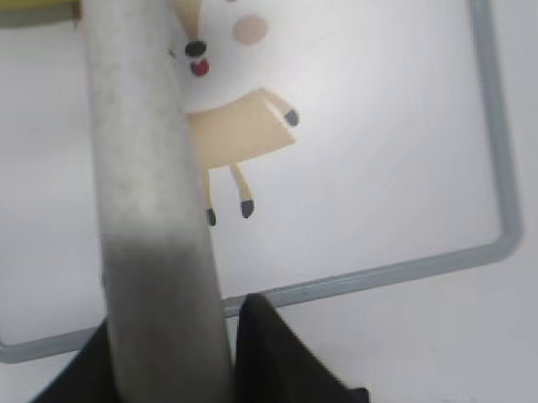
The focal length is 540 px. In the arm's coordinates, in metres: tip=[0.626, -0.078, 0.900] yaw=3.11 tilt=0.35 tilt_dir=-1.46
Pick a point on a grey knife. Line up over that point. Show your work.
Grey knife: pixel (141, 151)
Spot straight below the gripper: (191, 344)
Offset right in the image: about -0.006 m
Offset up in the image: about 0.041 m
Image right, in the arm's axes = (cos(yaw), sin(yaw)) = (cos(3.11), sin(3.11)) = (-1.000, 0.032)
Image up, in the arm's axes = (-sin(yaw), cos(yaw)) = (-0.032, -1.000)
Move = offset right * image right + offset up * image up = -0.006 * (-1.000, 0.032) + 0.041 * (-0.032, -1.000) = (0.005, -0.041) m
Goal = tip + move = (0.626, -0.078) + (0.005, -0.041) = (0.631, -0.119) m
Distance to move = sqrt(0.005^2 + (-0.041)^2) = 0.041 m
Lined up before moving (within 0.02 m)? 0.041 >= 0.02, so no
